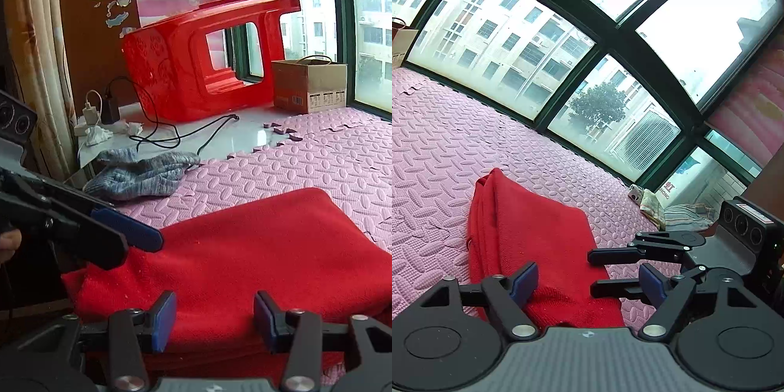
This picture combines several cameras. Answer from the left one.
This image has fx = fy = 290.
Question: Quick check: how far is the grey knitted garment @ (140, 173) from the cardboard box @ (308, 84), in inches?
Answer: My estimate is 19.5 in.

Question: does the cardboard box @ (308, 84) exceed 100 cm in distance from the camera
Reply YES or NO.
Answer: NO

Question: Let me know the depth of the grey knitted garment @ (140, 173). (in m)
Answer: Maybe 0.430 m.

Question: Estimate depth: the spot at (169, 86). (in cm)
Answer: The depth is 70.5 cm.

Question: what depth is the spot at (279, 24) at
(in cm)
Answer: Approximately 70.8 cm.

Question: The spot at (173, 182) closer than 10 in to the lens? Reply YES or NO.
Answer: NO

